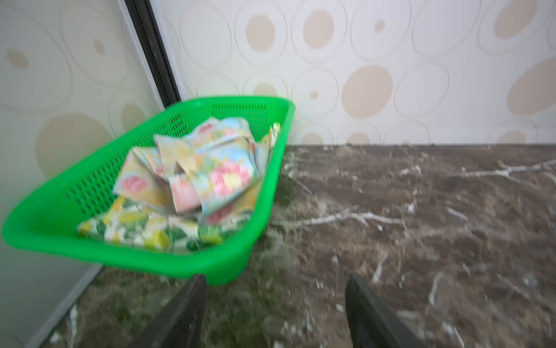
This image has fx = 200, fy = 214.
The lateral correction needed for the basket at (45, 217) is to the left.
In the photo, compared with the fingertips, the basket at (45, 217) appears higher.
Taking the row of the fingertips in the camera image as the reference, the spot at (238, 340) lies below it.
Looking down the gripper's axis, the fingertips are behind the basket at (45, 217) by 10.7 centimeters.
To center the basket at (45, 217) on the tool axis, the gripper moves 24.2 centimeters left and 4.2 centimeters down.
